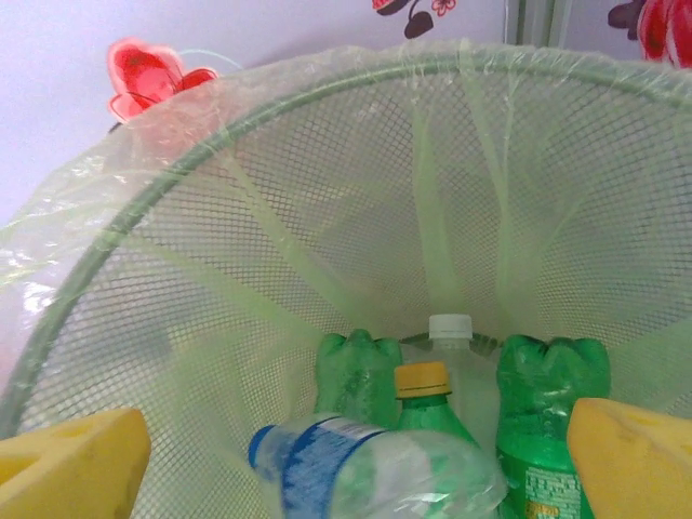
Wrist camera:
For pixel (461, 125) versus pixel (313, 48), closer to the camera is pixel (461, 125).
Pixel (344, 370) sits 27.1 centimetres from the camera.
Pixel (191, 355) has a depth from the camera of 20.0 centimetres.
